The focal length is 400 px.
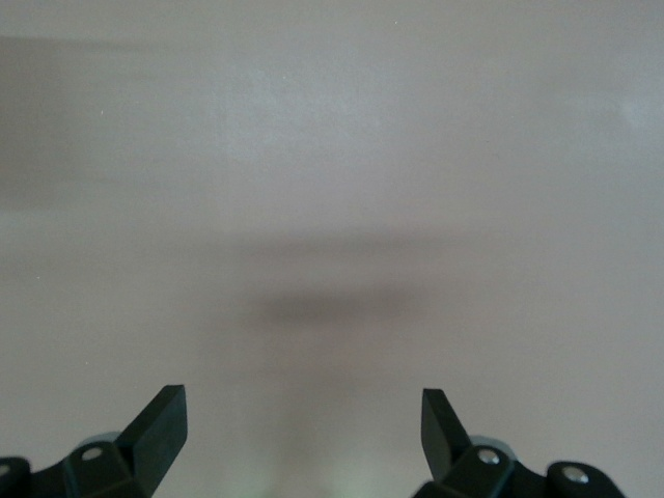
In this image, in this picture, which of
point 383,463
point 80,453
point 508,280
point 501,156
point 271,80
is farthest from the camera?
point 383,463

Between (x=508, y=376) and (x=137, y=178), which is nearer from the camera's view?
(x=137, y=178)

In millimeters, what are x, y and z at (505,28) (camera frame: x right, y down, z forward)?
(226, -293, 524)

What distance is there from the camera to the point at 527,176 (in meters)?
0.566

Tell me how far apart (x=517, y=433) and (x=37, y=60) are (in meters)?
0.872

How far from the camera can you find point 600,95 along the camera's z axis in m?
0.548

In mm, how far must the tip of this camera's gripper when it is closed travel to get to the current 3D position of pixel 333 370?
461

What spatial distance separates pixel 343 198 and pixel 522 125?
267mm

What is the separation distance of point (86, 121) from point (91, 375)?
1.183 feet

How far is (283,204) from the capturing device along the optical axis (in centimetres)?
55.5

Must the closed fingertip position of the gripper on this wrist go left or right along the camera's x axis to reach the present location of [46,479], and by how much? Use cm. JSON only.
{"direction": "left", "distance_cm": 6.5}

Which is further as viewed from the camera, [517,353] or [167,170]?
[517,353]

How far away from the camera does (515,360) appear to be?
62.2 cm

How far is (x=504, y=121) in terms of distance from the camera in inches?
21.60

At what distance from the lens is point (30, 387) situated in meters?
0.586

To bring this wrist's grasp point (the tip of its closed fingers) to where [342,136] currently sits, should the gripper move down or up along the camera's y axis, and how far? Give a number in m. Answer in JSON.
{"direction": "up", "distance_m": 0.214}

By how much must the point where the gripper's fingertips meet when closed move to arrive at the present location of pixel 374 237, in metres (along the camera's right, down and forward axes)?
(0.067, -0.079, 0.407)

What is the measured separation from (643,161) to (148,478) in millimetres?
700

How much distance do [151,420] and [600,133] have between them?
64.9 cm

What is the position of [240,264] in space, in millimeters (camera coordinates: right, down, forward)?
(-133, 19, 568)

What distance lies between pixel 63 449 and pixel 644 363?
3.018 ft

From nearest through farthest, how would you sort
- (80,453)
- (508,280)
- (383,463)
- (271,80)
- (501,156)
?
1. (80,453)
2. (271,80)
3. (501,156)
4. (508,280)
5. (383,463)

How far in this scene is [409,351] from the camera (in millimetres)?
609

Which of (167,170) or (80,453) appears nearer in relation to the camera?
(80,453)

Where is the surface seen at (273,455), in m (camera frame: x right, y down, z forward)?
(-0.097, 0.325, 0.632)

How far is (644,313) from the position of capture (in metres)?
0.619

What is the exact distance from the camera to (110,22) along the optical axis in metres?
0.497
